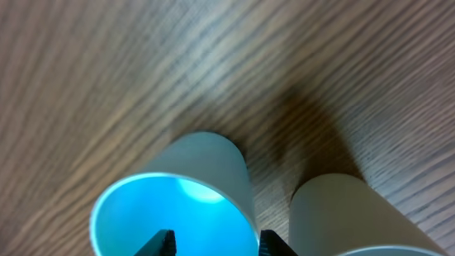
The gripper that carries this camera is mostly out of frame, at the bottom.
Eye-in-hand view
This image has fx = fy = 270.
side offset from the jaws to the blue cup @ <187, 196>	1.9 cm left
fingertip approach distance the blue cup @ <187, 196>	9.4 cm
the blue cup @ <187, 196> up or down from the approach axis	down
